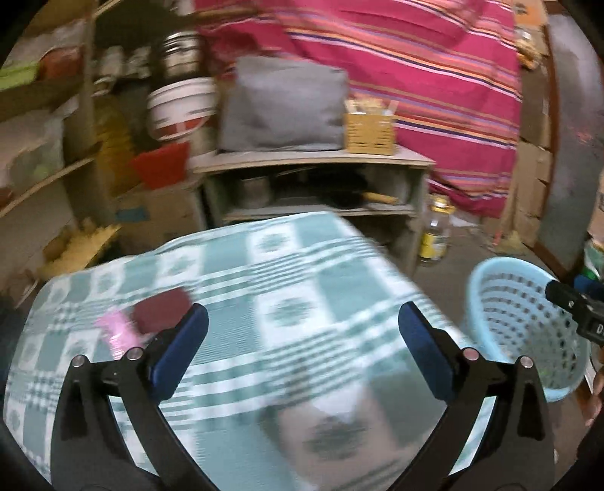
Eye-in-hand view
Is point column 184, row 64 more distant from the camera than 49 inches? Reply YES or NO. NO
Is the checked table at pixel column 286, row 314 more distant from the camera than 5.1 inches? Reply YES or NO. YES
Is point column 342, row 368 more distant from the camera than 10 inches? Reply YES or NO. NO
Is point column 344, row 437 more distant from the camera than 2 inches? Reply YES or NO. YES
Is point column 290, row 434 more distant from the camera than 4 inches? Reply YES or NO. YES
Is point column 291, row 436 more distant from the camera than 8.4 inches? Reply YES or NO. NO
